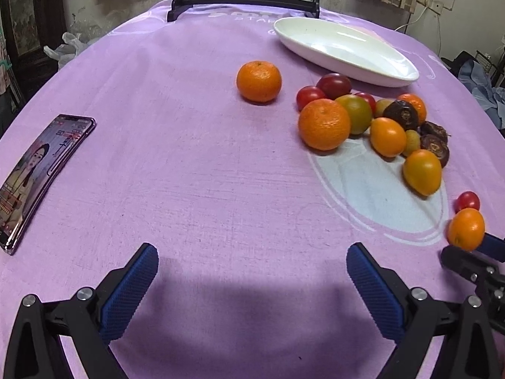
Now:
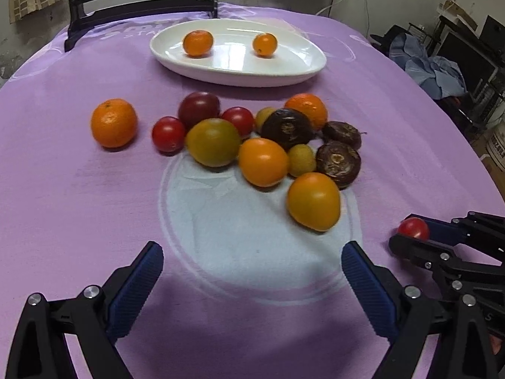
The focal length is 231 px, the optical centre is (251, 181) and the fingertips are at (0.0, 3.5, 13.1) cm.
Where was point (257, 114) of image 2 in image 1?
[377, 102]
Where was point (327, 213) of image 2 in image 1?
[433, 180]
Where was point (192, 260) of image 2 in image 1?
[340, 196]
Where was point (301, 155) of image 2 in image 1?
[413, 137]
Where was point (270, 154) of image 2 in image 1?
[396, 130]
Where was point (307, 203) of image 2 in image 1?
[422, 169]
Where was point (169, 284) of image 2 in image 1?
[322, 214]
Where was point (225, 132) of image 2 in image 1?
[363, 107]
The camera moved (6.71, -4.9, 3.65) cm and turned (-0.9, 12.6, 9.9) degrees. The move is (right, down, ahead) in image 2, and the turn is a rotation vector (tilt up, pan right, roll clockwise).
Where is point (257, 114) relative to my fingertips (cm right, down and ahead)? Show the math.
Match in image 1: (377, 102)
Lens distortion: too large to triangulate
Depth ≈ 20.8 cm
Right of the camera ≈ 0.6 cm
Down from the camera ≈ -6.3 cm
Offset = (right, down, depth) - fingertips = (0.6, -6.3, 20.8) - (0.0, 3.5, 13.1) = (0.6, -9.8, 7.7) cm
If I closed now, would that point be between the fingertips? no
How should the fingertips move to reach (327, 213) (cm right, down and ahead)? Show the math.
Match in image 1: (433, 180)
Lens distortion: too large to triangulate
Depth ≈ 14.5 cm
Right of the camera ≈ 5.0 cm
Down from the camera ≈ 2.1 cm
Offset = (right, down, depth) - fingertips = (5.0, 2.1, 14.5) - (0.0, 3.5, 13.1) = (5.0, -1.4, 1.4) cm
If I closed now, would that point be between the fingertips? no
